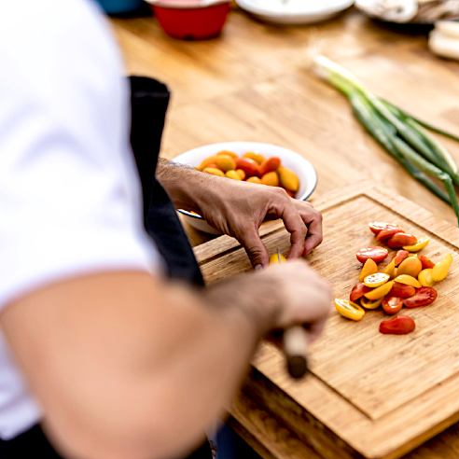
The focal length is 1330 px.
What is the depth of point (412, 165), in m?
1.91
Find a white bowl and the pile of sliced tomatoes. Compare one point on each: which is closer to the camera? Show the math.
White bowl: pixel (242, 149), depth: about 185.6 cm
Pile of sliced tomatoes: pixel (394, 279), depth: about 154.4 cm
Compare the depths: 154.4 < 185.6
Answer: pile of sliced tomatoes
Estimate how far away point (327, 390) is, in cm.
140.2
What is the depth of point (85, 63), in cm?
108.0
